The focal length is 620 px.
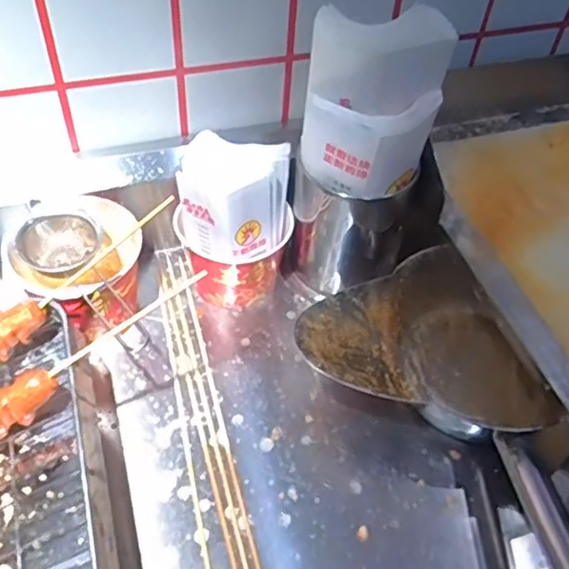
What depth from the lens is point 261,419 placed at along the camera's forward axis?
0.617 metres

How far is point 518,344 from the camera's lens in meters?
0.550

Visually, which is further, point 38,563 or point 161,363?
point 161,363

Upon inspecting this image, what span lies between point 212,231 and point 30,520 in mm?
304

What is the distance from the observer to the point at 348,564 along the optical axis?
0.542 metres

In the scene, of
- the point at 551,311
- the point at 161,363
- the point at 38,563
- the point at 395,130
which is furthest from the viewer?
the point at 161,363

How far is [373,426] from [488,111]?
1.325ft

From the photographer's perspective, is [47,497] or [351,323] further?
[351,323]

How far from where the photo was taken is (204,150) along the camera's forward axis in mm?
622

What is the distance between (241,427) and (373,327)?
165 millimetres

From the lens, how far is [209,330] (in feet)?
2.244

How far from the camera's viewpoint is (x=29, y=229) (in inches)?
24.20

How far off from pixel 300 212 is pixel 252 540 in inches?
12.57

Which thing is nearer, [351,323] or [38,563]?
[38,563]

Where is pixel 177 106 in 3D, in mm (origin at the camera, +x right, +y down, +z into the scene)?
(-115, -193, 659)

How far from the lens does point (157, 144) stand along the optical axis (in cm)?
69.6

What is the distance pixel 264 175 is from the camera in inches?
23.74

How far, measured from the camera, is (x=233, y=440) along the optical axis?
0.600 metres

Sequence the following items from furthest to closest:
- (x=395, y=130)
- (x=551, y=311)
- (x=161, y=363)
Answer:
(x=161, y=363), (x=551, y=311), (x=395, y=130)

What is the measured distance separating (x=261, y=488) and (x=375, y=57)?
389 millimetres

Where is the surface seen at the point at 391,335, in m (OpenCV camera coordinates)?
(0.113, 0.053, 0.663)

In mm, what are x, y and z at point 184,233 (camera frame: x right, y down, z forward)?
(-105, -54, 651)

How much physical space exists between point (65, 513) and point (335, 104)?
0.393 meters
